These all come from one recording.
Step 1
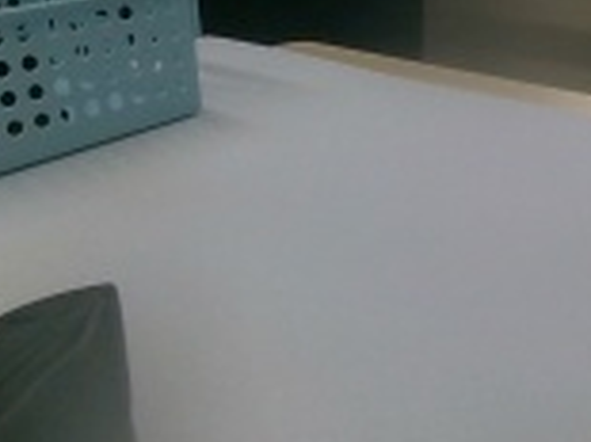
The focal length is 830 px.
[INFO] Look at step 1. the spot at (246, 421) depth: 258 mm
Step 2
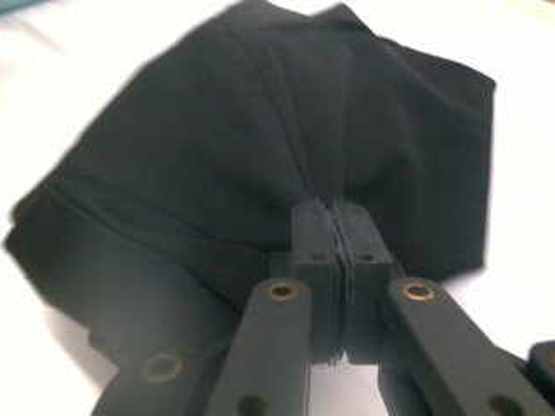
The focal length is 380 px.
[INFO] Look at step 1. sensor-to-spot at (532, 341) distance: 277 mm
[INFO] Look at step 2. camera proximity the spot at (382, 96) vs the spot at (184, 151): The spot at (184, 151)
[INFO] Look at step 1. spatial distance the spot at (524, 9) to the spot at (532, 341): 1511 mm
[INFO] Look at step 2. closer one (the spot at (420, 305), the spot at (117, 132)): The spot at (420, 305)
